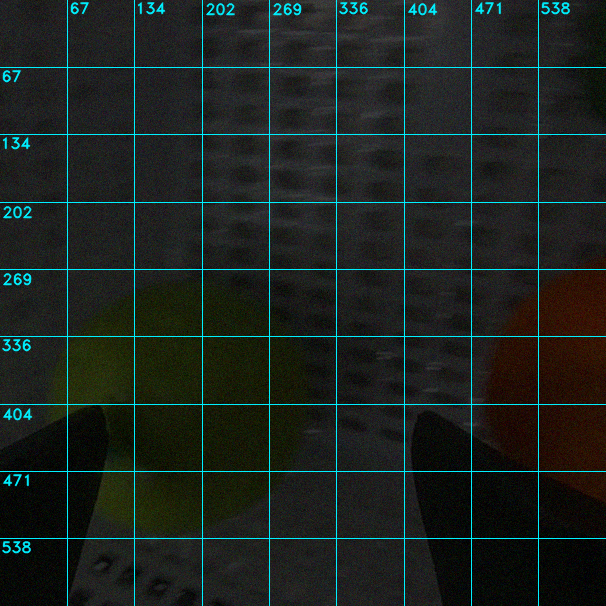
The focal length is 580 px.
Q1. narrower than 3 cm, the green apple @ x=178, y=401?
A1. no

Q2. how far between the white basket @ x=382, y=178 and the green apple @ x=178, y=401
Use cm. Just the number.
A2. 9.4

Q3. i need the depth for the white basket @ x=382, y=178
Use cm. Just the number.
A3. 18.0

